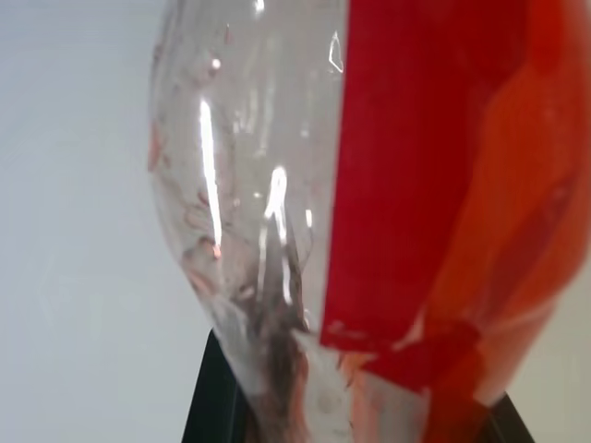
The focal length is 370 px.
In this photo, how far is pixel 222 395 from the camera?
2.53 inches
